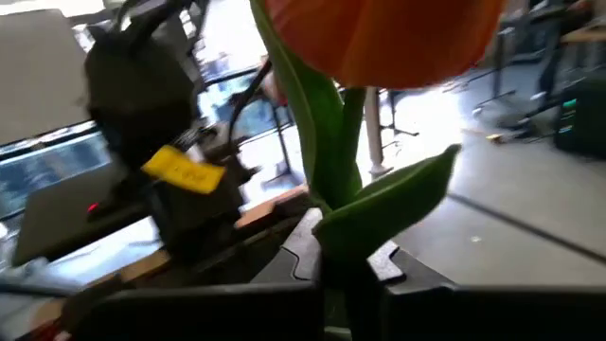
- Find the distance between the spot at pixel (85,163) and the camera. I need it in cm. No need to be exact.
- 298 cm
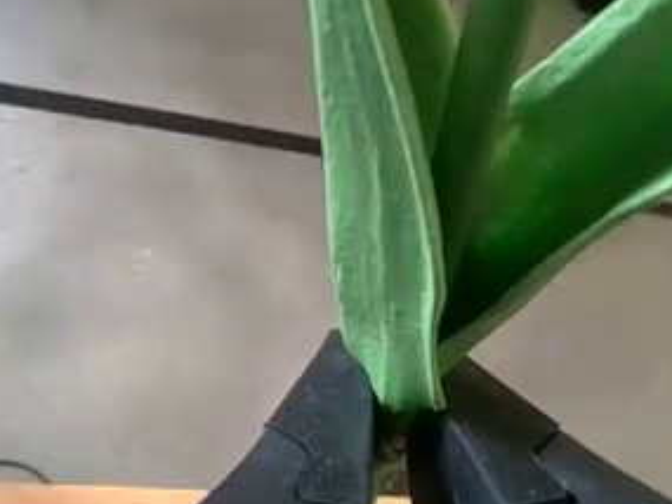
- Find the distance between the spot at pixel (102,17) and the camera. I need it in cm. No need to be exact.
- 209 cm
